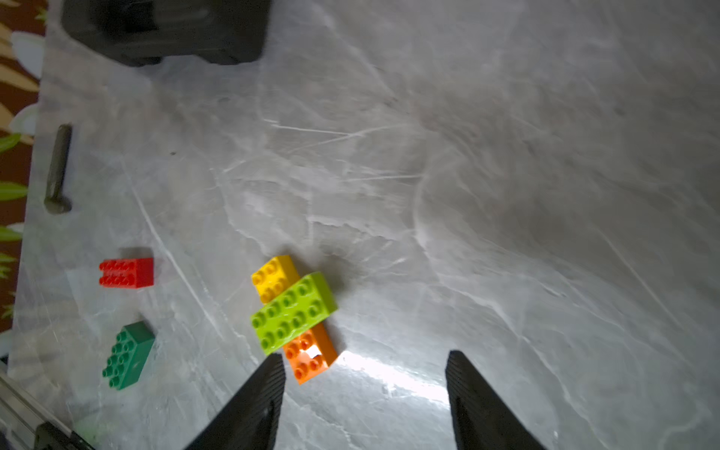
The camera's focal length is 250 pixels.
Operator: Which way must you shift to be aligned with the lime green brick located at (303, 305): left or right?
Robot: left
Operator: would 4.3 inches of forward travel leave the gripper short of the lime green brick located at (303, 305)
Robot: no
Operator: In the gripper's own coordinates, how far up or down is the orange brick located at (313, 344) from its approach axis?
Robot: 0.08 metres down
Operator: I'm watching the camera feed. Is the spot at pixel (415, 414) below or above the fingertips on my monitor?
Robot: below
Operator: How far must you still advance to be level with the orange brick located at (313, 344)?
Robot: 0.08 metres
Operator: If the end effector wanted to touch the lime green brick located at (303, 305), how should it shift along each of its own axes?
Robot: 0.04 metres left, 0.05 metres down, 0.08 metres forward
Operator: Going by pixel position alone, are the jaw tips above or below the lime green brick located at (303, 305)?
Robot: below
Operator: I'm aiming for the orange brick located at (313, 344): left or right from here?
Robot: left
